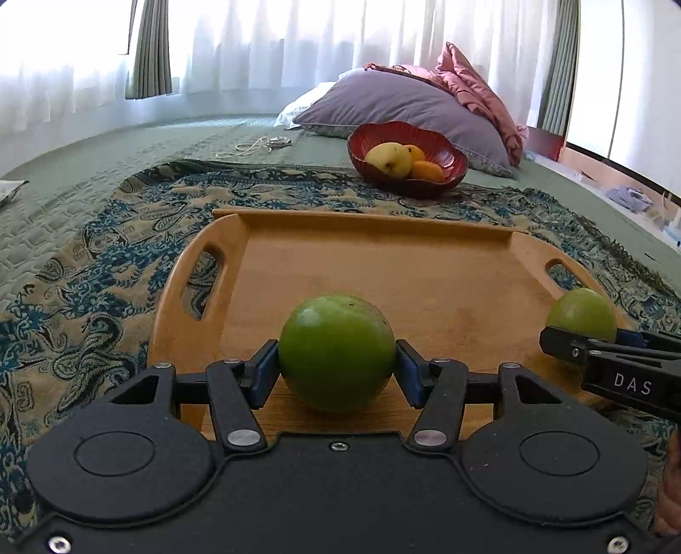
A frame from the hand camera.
In this photo, of the spot at (470, 20) and the green bedspread at (85, 171), the more distant one is the spot at (470, 20).
From the look of it, the wooden tray at (426, 273) is 11.0 inches from the camera.
The spot at (284, 92) has a depth from the camera of 55.4 inches.
The distance from the camera to the spot at (481, 97) comes out to 35.4 inches.
Relative to the camera, the spot at (160, 241) sits at a depth of 11.3 inches.
